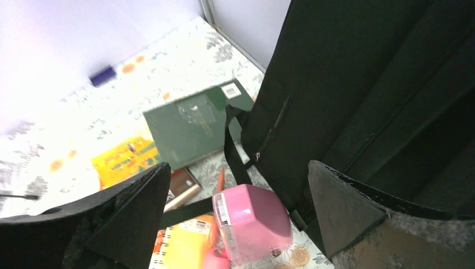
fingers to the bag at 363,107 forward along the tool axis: 5.6 cm.
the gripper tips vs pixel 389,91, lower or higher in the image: Lower.
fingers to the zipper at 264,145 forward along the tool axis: 14.4 cm.
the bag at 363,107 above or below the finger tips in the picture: Above.
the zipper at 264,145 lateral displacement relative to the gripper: Right: 3.8 cm.
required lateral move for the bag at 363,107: Right.
